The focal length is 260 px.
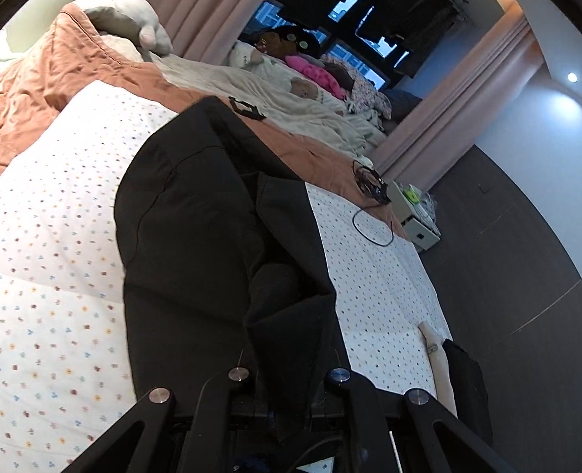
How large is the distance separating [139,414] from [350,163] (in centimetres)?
94.0

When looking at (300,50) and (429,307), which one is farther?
(300,50)

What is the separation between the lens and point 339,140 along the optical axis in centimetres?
98.3

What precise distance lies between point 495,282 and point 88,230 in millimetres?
1862

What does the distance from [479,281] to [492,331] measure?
0.339 metres

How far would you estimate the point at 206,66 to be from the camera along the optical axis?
2.808ft

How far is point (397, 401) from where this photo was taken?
0.065 m

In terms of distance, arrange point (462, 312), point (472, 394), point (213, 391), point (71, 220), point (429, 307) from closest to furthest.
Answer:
point (213, 391) → point (71, 220) → point (472, 394) → point (429, 307) → point (462, 312)

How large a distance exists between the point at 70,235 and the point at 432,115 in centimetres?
177.4

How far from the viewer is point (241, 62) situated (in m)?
1.101

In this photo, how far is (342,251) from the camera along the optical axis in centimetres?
64.3

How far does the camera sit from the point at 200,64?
0.850 m

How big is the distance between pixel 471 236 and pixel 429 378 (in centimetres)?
134.9

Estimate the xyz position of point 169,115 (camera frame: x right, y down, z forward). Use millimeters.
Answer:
(-288, -298, 514)

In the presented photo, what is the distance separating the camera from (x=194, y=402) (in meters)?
0.064

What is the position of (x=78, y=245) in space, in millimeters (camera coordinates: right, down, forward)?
(-305, 5, 272)

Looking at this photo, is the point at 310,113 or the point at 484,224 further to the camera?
the point at 484,224

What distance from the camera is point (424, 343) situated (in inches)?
22.77

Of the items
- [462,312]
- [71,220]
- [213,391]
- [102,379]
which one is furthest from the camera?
[462,312]

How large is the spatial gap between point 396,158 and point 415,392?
175.3 centimetres

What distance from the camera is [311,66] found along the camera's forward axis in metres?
1.351

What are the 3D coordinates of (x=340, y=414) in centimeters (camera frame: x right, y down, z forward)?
(1.5, 5.3, 6.2)

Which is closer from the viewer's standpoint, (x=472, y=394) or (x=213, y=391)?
(x=213, y=391)
